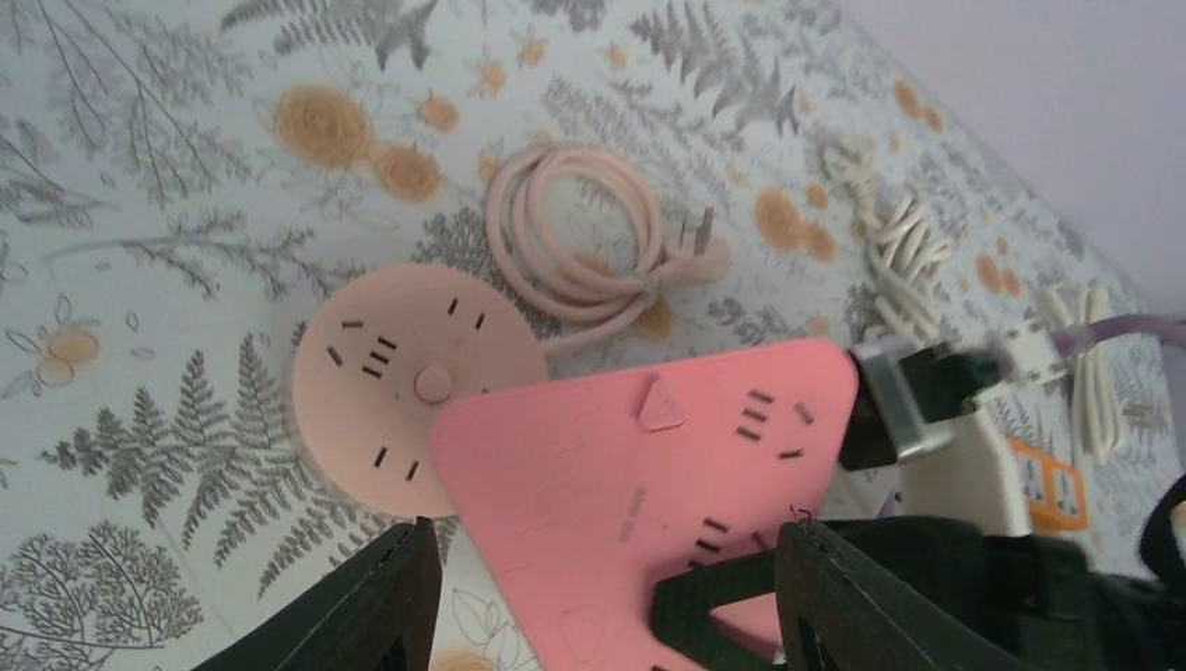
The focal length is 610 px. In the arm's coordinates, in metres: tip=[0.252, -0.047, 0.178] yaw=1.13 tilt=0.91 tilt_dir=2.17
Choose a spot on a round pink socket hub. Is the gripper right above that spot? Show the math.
Round pink socket hub: pixel (417, 341)
Where the gripper would land: (369, 539)
Gap right in the picture ~ 0.005 m
Gap up in the picture ~ 0.074 m
Picture right, in the arm's axes = (cos(yaw), sin(yaw)) = (cos(1.13), sin(1.13)) = (0.427, 0.904)
Picture up, in the arm's axes = (-sin(yaw), cos(yaw)) = (-0.904, 0.427)
Move = gap right * picture right + gap up * picture up = 0.005 * (0.427, 0.904) + 0.074 * (-0.904, 0.427) = (-0.065, 0.036) m
New position = tip + move = (0.252, -0.047) + (-0.065, 0.036) = (0.187, -0.011) m
Length of the move = sqrt((-0.065)**2 + 0.036**2) = 0.074 m
Lined up (within 0.02 m)? 0.074 >= 0.02, so no
